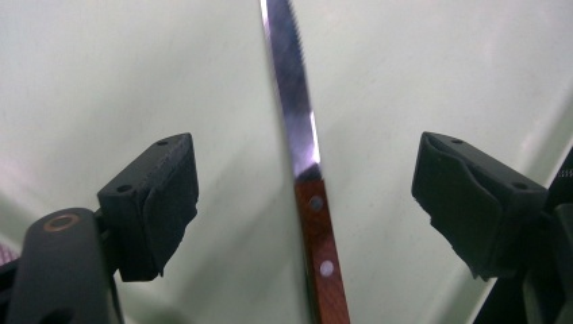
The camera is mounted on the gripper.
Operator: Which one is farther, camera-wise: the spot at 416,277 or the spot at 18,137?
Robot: The spot at 416,277, it's more distant.
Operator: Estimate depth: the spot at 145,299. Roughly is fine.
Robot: It's roughly 11 centimetres from the lens.
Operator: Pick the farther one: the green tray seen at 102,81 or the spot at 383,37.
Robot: The spot at 383,37, it's more distant.
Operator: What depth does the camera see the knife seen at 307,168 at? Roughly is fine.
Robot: It's about 13 centimetres away.
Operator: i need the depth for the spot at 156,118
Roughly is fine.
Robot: Its depth is about 12 centimetres.
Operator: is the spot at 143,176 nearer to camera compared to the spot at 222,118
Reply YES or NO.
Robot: YES
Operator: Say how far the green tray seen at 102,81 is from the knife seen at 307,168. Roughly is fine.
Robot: It's about 9 centimetres.
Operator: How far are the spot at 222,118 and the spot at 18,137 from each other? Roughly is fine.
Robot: 7 centimetres or so.
